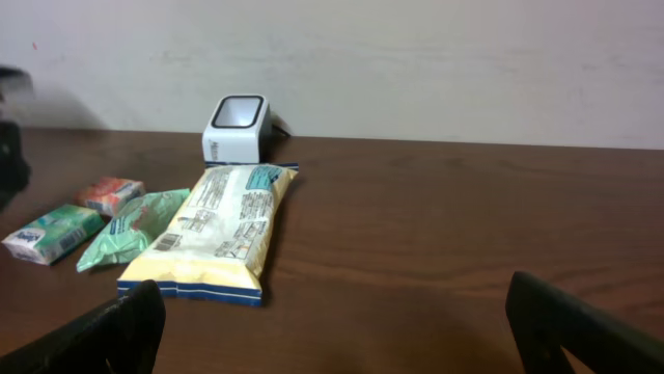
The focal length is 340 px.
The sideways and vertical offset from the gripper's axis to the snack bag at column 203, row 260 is 114 millimetres to the left and 115 millimetres down.
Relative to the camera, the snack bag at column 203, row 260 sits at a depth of 302 millimetres.
